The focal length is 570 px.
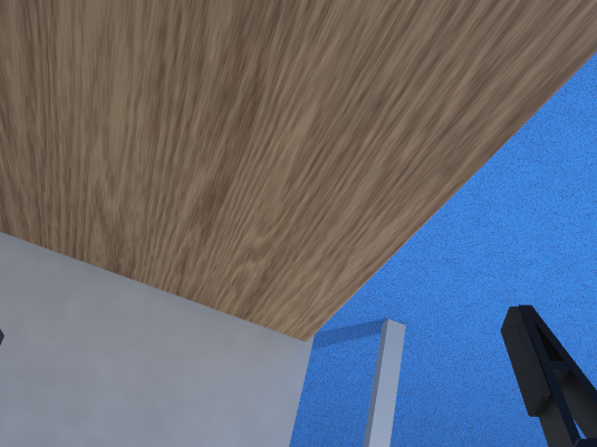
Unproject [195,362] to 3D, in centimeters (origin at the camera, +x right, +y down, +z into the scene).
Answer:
(-12.5, 17.0, 69.6)

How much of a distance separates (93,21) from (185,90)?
0.078 metres

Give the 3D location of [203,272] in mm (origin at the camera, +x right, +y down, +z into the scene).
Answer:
(-109, 56, 655)

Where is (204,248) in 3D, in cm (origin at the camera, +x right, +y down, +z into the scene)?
(-10.0, 2.6, 60.9)

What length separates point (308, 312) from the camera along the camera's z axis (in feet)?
2.217

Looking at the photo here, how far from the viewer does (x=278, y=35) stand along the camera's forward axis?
36.9 centimetres

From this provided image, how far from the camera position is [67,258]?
0.710 metres

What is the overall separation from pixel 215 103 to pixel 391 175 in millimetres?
146

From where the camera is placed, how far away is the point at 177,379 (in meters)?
0.679

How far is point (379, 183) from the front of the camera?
0.462m

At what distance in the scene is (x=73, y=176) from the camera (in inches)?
21.87

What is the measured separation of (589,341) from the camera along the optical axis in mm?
1837

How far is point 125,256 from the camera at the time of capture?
0.668 meters

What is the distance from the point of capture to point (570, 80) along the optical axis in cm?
109.5
